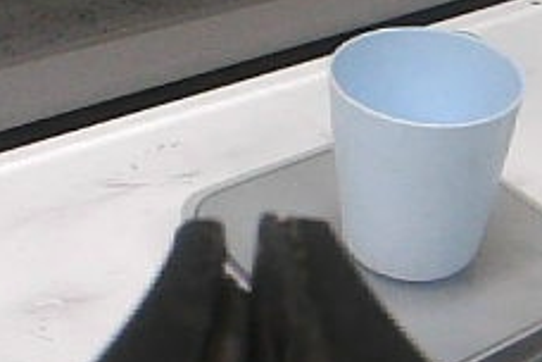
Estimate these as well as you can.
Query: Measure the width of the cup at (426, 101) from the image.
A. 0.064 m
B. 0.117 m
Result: A. 0.064 m
